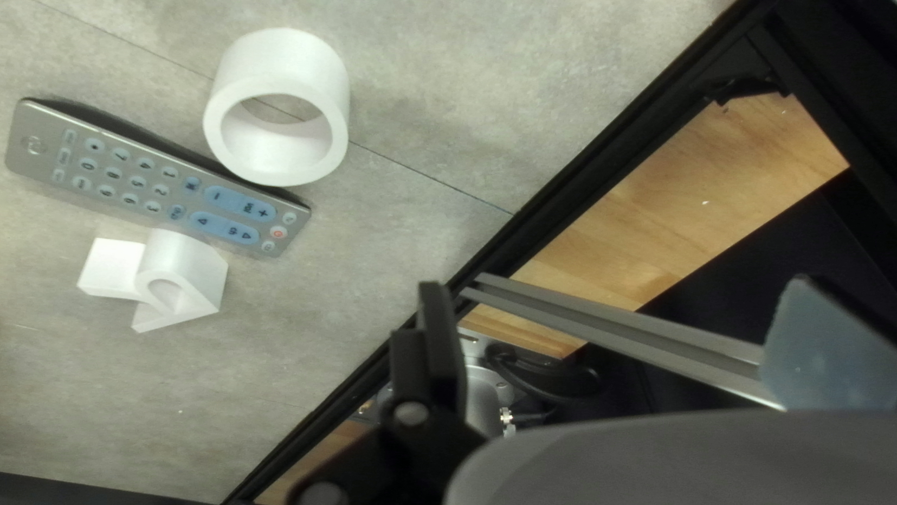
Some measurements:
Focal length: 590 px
I'm wondering whether the white tape roll is less wide than 0.04 metres. (Y/N)
N.
How far is the white tape roll from where the picture was taken? [metres]
0.253 metres.
What's the camera depth reading for the white bracket? [metres]
0.345 metres.
